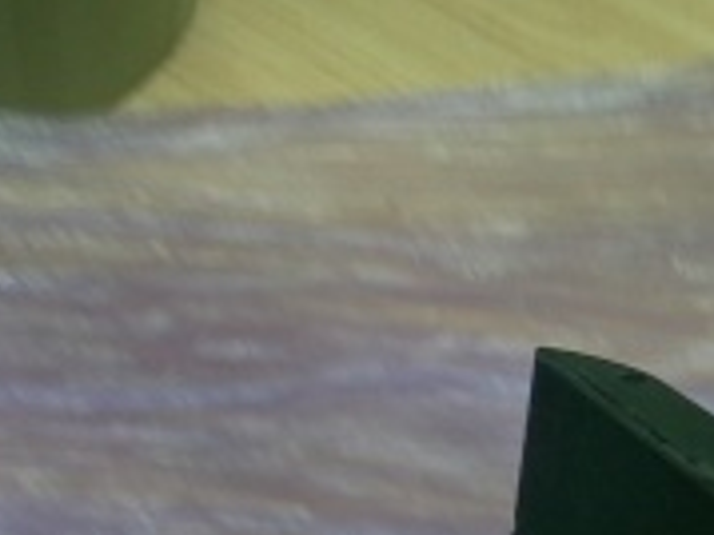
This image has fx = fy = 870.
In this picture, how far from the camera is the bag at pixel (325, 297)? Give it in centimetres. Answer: About 17.0 cm
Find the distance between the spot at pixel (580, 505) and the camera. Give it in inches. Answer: About 3.6 in
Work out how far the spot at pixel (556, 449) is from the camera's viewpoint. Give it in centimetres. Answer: About 9.7 cm
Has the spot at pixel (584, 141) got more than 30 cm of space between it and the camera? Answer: No
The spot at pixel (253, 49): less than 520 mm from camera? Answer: Yes
